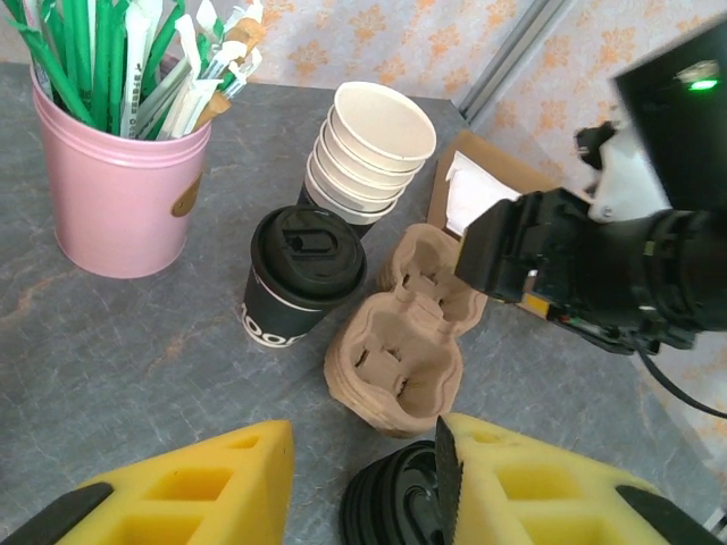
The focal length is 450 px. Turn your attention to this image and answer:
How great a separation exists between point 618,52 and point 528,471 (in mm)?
732

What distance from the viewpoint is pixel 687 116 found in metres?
0.155

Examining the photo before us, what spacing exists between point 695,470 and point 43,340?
71.2 centimetres

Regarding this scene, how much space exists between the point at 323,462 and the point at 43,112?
313 millimetres

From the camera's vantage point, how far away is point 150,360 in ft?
1.154

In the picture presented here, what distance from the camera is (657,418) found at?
0.568 meters

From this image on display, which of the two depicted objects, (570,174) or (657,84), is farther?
(570,174)

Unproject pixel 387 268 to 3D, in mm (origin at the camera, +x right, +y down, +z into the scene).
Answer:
(28, -5, 420)

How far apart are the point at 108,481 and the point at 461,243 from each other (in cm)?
26.2

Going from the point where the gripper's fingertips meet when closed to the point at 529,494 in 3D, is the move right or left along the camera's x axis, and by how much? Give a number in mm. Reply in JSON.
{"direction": "right", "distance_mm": 27}

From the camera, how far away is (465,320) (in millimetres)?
419

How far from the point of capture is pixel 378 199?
37.3cm

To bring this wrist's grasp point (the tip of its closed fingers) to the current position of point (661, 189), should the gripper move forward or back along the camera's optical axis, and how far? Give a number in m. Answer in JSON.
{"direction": "forward", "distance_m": 0.086}

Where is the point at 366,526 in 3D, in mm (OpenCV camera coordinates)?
(6, 171, 300)

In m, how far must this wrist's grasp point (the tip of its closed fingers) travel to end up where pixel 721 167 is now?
0.160

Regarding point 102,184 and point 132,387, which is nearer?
point 102,184

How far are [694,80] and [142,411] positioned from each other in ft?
1.206

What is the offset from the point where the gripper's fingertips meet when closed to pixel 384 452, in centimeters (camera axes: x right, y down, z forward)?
(2.2, 12.2, 29.8)

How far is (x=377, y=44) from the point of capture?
0.640 m

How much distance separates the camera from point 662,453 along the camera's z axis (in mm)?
538

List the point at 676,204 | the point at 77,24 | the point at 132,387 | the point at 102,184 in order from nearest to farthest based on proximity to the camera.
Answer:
the point at 676,204, the point at 77,24, the point at 102,184, the point at 132,387

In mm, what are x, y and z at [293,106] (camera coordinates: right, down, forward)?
(-87, -226, 602)

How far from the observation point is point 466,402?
0.457m

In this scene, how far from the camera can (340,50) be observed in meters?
0.623

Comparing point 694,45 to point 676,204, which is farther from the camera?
point 676,204

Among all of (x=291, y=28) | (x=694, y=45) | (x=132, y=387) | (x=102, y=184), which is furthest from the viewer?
(x=291, y=28)

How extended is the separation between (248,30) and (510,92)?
639 mm
